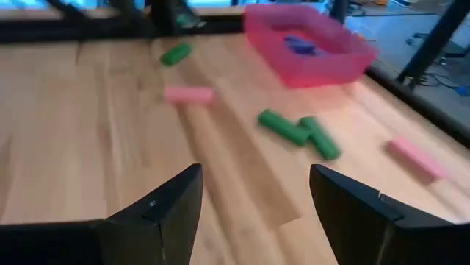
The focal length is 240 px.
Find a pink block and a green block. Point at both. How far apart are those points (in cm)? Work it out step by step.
Pink block: pixel (178, 94), depth ≈ 35.7 cm
Green block: pixel (324, 142), depth ≈ 32.4 cm
Offset across the image ≈ 21.6 cm
Depth offset = 35.7 - 32.4 = 3.3 cm
Straight-line distance = √(offset across the image² + depth offset²) = √(21.6² + 3.3²) = 21.9 cm
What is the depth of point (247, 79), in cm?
43.5
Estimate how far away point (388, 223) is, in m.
0.06
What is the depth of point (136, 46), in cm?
46.8
